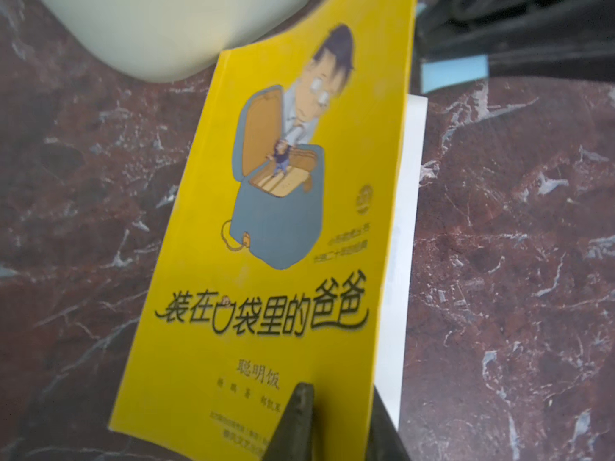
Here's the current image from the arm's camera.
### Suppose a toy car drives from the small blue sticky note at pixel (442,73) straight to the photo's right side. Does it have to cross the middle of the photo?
no

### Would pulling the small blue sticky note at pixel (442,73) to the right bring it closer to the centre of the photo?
no

